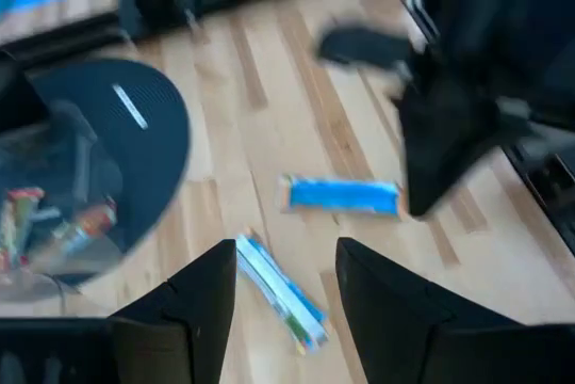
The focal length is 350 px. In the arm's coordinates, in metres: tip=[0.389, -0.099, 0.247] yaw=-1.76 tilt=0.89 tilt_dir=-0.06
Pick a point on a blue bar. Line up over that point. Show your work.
Blue bar: pixel (282, 280)
Going straight down, the gripper lands at: (310, 350)
Gap right in the picture ≈ -0.022 m
Gap up in the picture ≈ 0.062 m
Picture right, in the arm's axes = (cos(yaw), sin(yaw)) = (cos(-1.76), sin(-1.76)) = (-0.188, -0.982)
Picture up, in the arm's axes = (-sin(yaw), cos(yaw)) = (0.982, -0.188)
Move = gap right · picture right + gap up · picture up = -0.022 · (-0.188, -0.982) + 0.062 · (0.982, -0.188) = (0.065, 0.010) m
Goal = tip + move = (0.389, -0.099) + (0.065, 0.010) = (0.454, -0.089) m
Length of the move = √(0.065² + 0.010²) = 0.066 m
Lined up before moving (within 0.02 m)? 0.066 ≥ 0.02, so no
